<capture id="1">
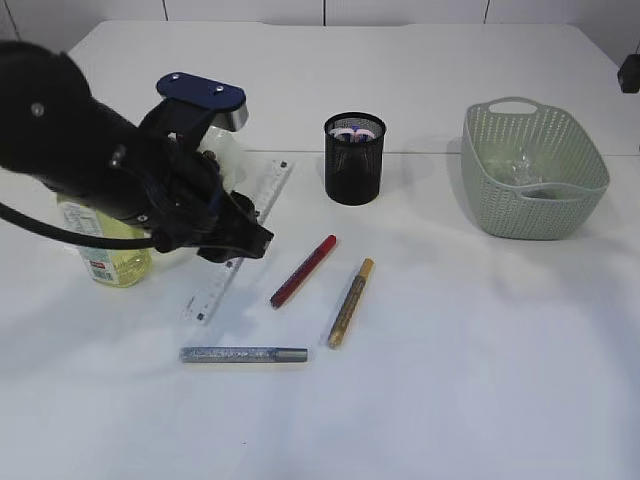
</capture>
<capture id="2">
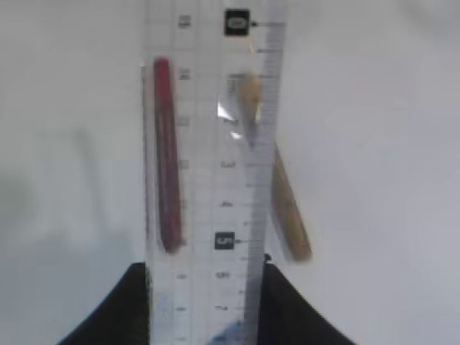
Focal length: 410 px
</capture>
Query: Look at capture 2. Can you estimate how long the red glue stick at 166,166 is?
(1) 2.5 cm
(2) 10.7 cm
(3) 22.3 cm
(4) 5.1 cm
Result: 4
